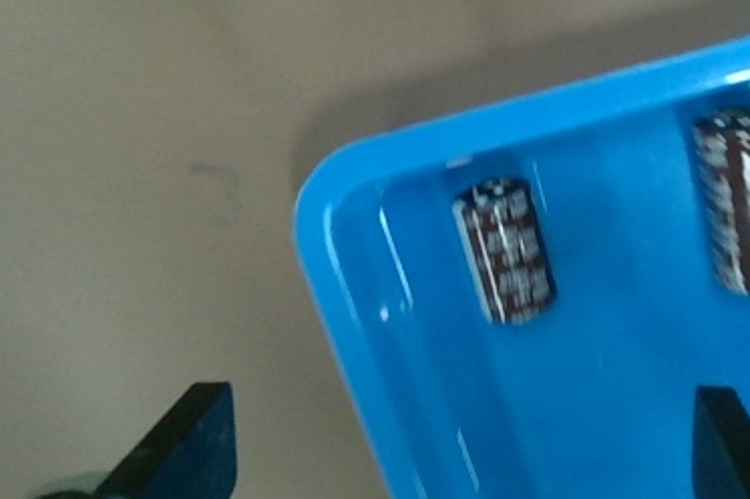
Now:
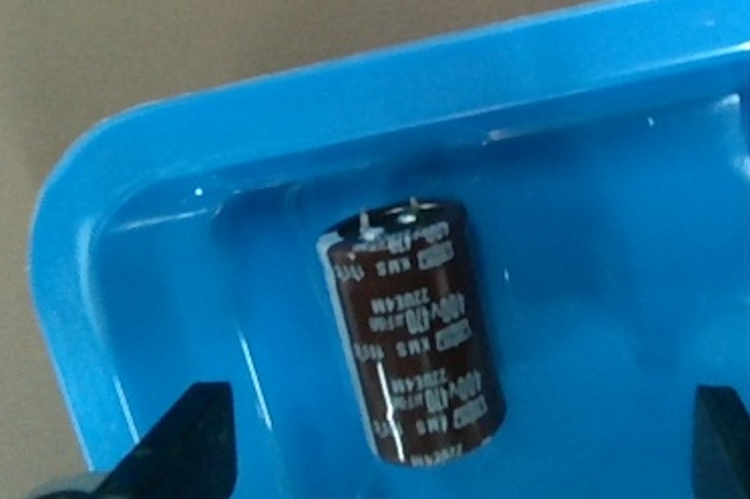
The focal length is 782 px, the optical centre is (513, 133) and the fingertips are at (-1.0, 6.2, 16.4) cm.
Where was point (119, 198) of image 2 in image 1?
[345, 191]
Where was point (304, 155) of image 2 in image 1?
[446, 162]
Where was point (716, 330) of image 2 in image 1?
[670, 238]
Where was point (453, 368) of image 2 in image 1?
[531, 268]
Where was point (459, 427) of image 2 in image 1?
[536, 301]
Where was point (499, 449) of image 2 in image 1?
[557, 310]
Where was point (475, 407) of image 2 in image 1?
[543, 289]
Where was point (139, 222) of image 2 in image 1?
[355, 203]
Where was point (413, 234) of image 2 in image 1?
[507, 199]
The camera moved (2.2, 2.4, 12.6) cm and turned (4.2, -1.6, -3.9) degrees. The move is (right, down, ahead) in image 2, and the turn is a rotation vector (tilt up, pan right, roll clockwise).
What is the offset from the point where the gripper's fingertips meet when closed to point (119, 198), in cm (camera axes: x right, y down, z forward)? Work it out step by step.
Match in image 1: (345, 191)
Lens distortion: small
Without the rotation = (345, 191) rotated by (-4.2, 1.6, 3.9) degrees = (361, 238)
Parallax in x = 361 − 119 = 242 px
Pixels from centre = 361 − 513 = -152 px
Depth = (focal length × move right − pixels from centre × move ahead) / parallax = (782 × 2.2 − (-152) × 12.6) / 242 = (1720.4 − (-1915.2)) / 242 = 3635.6 / 242 = 15.0 cm
Right of the camera = (x − centre x) × depth / focal length = (119 − 513) × 15.0 / 782 = -7.6 cm
Down from the camera = (y − centre y) × depth / focal length = (198 − 133) × 15.0 / 782 = 1.2 cm
From the fingertips = (right, down, depth) − fingertips = (-7.6, 1.2, 15.0) − (-1.0, 6.2, 16.4) = (-6.6, -5.0, -1.4) cm
Would the fingertips close on that exact spot? no
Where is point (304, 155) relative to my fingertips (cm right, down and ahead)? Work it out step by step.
Match in image 1: (446, 162)
Lens distortion: small
Without the rotation = (446, 162) rotated by (-4.2, 1.6, 3.9) degrees = (464, 216)
Parallax in x = 464 − 304 = 160 px
Pixels from centre = 464 − 513 = -49 px
Depth = (focal length × move right − pixels from centre × move ahead) / parallax = (782 × 2.2 − (-49) × 12.6) / 160 = (1720.4 − (-617.4)) / 160 = 2337.8 / 160 = 14.6 cm
Right of the camera = (x − centre x) × depth / focal length = (304 − 513) × 14.6 / 782 = -3.9 cm
Down from the camera = (y − centre y) × depth / focal length = (155 − 133) × 14.6 / 782 = 0.4 cm
From the fingertips = (right, down, depth) − fingertips = (-3.9, 0.4, 14.6) − (-1.0, 6.2, 16.4) = (-2.9, -5.8, -1.8) cm
Would the fingertips close on that exact spot? no
